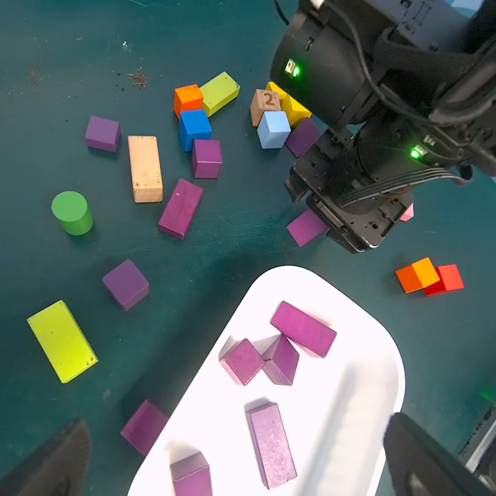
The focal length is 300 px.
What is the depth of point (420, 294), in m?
0.379
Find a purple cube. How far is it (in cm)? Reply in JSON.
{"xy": [125, 281], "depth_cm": 26.1}
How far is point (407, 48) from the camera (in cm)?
14.2
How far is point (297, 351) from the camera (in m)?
0.306
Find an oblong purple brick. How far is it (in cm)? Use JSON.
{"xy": [293, 322], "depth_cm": 30.1}
